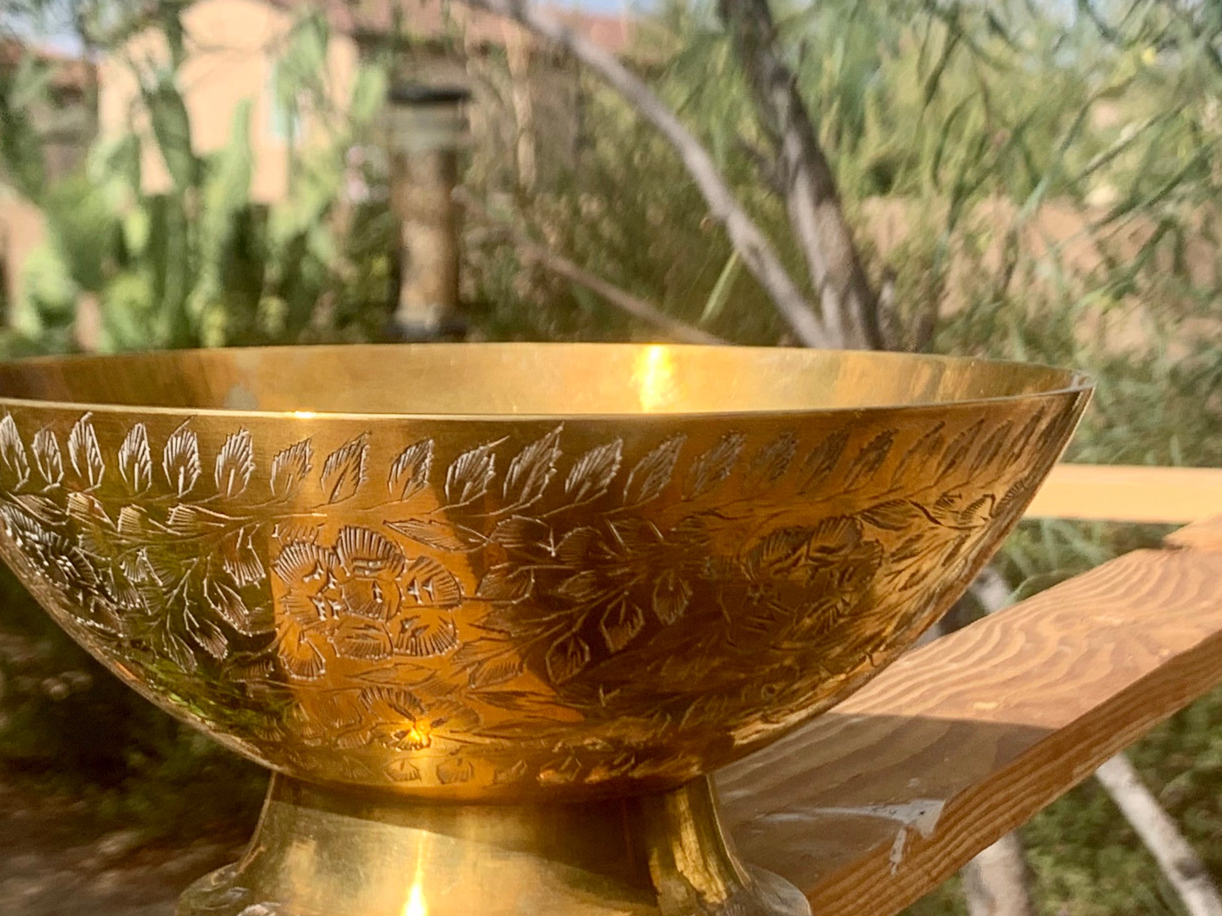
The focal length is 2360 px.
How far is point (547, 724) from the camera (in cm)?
44.4
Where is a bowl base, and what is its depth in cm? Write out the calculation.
Position in the image: (493, 896)
Endpoints: (182, 896), (803, 899)
Apparent span = √((803 − 182)² + (899 − 896)²) = 621 px
Physical span ≈ 12.6 cm
Depth = focal length × physical span ÷ apparent span = 2360 × 12.6 ÷ 621 = 47.9 cm
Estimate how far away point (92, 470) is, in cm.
42.8
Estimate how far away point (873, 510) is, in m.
0.435
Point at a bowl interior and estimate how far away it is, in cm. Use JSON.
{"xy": [500, 380], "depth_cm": 60.0}
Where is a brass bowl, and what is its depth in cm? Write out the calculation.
Position in the image: (497, 610)
Endpoints: (54, 610), (958, 593)
Apparent span = √((958 − 54)² + (610 − 593)²) = 904 px
Physical span ≈ 17.1 cm
Depth = focal length × physical span ÷ apparent span = 2360 × 17.1 ÷ 904 = 44.6 cm
